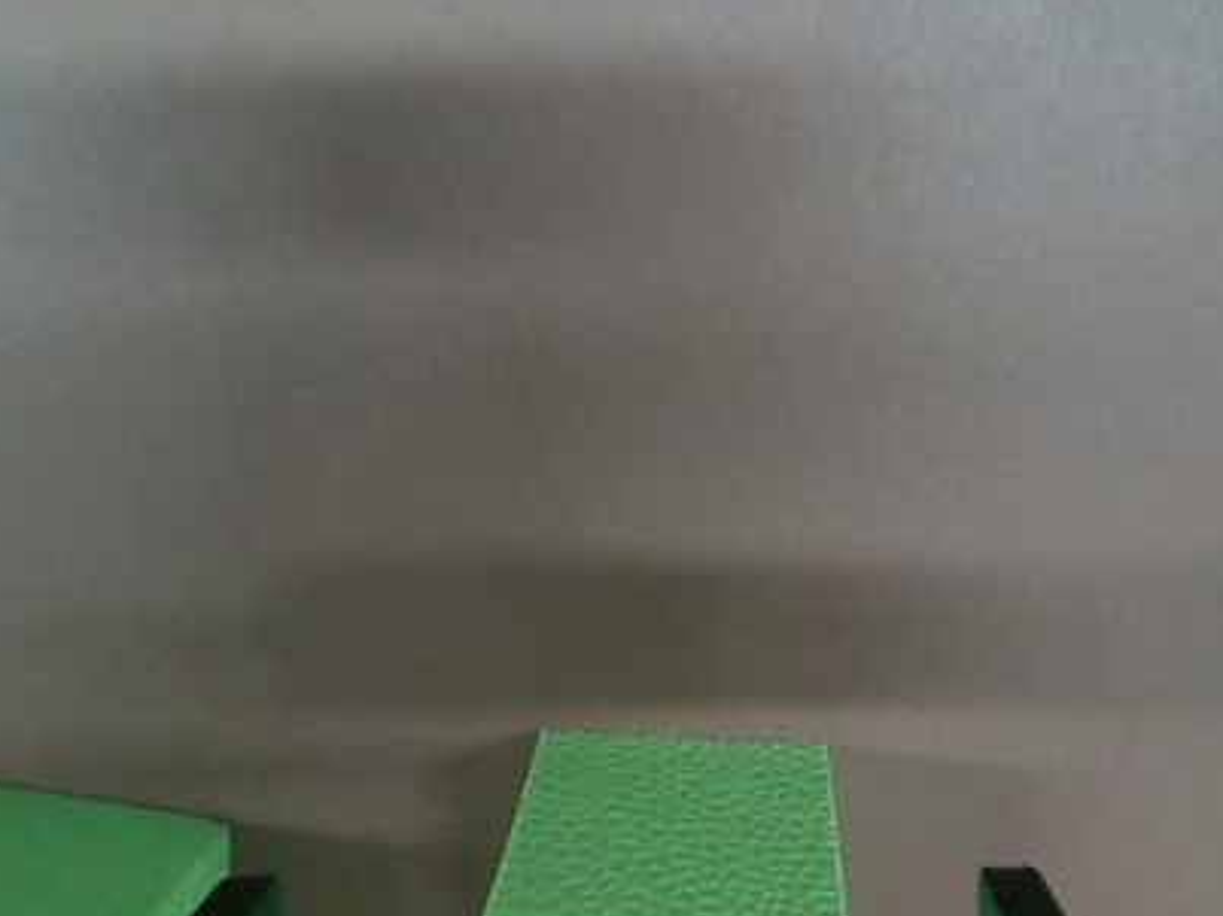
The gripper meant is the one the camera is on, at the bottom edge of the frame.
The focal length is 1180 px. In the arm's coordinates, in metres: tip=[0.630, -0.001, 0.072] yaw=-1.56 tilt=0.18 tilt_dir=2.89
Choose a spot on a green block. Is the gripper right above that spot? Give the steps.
Green block: pixel (667, 902)
Spot straight below the gripper: (673, 640)
Offset right in the picture ≈ 0.002 m
Offset up in the picture ≈ -0.027 m
Picture right, in the arm's axes = (cos(yaw), sin(yaw)) = (cos(-1.56), sin(-1.56)) = (0.011, -1.000)
Picture up, in the arm's axes = (-sin(yaw), cos(yaw)) = (1.000, 0.011)
Move = offset right × picture right + offset up × picture up = 0.002 × (0.011, -1.000) + (-0.027) × (1.000, 0.011) = (-0.027, -0.002) m
New position = tip + move = (0.630, -0.001) + (-0.027, -0.002) = (0.603, -0.003) m
Length of the move = √((-0.027)² + (-0.002)²) = 0.027 m
Lined up (within 0.02 m)? 0.027 ≥ 0.02, so no
